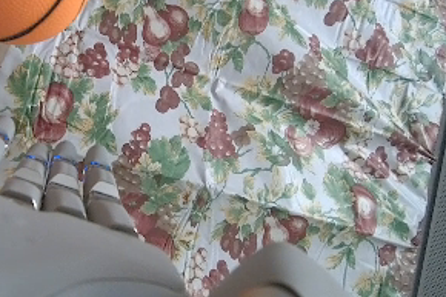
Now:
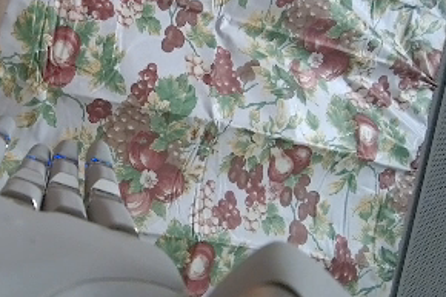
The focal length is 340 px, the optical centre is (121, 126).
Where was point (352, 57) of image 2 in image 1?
[349, 127]
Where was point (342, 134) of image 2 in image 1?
[339, 206]
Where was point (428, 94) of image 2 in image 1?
[427, 168]
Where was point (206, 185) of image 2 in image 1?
[197, 253]
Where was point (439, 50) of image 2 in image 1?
[436, 123]
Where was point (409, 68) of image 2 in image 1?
[407, 141]
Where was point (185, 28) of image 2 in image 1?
[180, 89]
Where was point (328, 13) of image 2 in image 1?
[323, 82]
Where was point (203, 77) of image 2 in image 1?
[197, 140]
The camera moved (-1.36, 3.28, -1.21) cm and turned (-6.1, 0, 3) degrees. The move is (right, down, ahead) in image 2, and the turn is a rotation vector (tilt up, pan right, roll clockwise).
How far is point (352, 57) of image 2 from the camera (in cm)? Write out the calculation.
In image 1: (349, 127)
Lens distortion: small, but non-square pixels can throw off triangulation
Depth ≈ 67.5 cm
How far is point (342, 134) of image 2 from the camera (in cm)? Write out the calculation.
In image 1: (339, 206)
Lens distortion: small, but non-square pixels can throw off triangulation
Depth ≈ 65.3 cm
